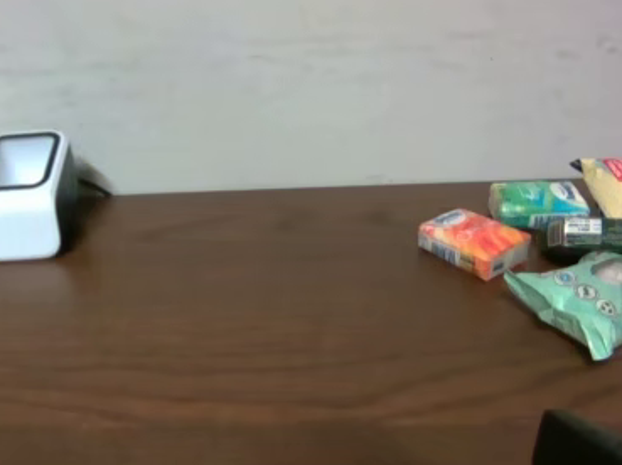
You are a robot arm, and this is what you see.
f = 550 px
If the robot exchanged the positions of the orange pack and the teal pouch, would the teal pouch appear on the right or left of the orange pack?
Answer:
Left
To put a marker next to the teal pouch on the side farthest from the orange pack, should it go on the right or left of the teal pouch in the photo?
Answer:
Right
